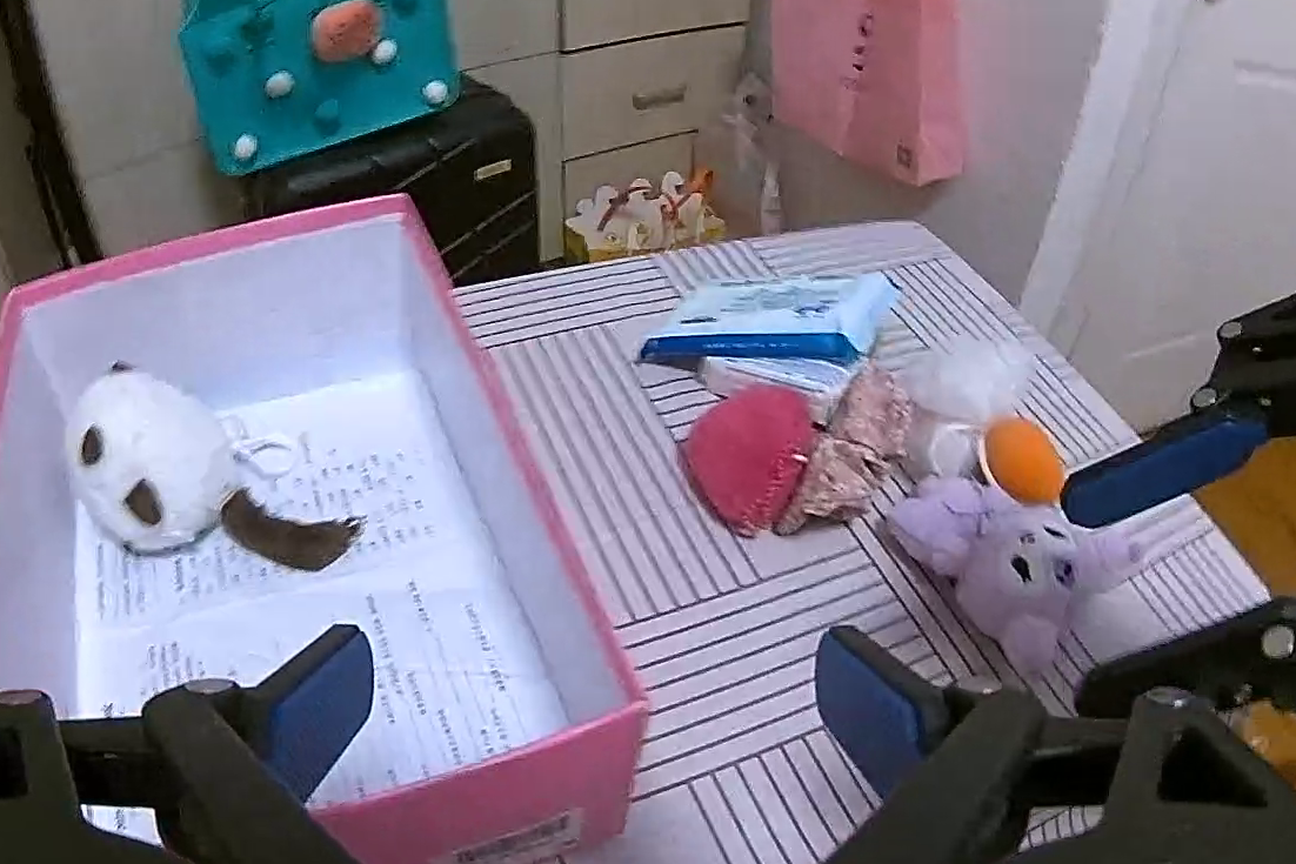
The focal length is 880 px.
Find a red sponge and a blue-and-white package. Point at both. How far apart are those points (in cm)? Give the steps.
Red sponge: at (748, 449), depth ≈ 39.4 cm
Blue-and-white package: at (787, 316), depth ≈ 44.1 cm
Difference in the image plane ≈ 7.4 cm
Depth difference = 44.1 − 39.4 = 4.7 cm
Straight-line distance = √(difference in the image plane² + depth difference²) = √(7.4² + 4.7²) = 8.8 cm
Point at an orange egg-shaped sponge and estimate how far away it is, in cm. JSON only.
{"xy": [1016, 455], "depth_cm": 39.9}
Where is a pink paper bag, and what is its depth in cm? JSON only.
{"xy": [866, 35], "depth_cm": 101.7}
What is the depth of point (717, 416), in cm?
40.7
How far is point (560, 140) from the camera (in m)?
1.33
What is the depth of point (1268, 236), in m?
1.10
